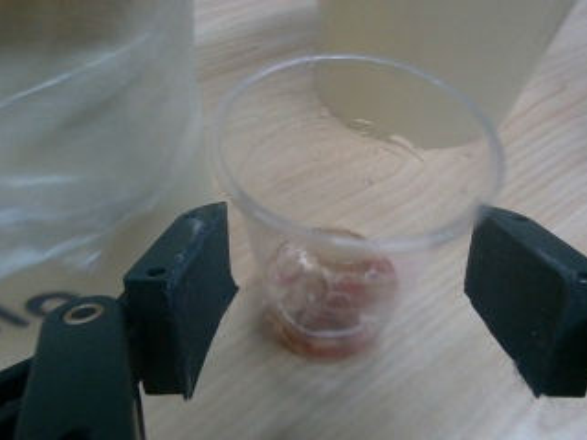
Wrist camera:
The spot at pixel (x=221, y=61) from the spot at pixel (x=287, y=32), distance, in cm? 7 cm
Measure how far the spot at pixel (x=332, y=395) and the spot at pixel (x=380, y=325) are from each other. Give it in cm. 3 cm
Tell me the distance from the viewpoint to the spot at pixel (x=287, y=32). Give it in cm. 31 cm
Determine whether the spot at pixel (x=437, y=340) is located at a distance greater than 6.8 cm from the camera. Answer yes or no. Yes
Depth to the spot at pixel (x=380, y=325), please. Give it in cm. 16 cm
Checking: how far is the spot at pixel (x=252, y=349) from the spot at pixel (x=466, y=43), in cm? 17 cm
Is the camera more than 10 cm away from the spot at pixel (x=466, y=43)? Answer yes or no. Yes
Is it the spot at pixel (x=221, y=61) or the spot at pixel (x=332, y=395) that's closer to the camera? The spot at pixel (x=332, y=395)
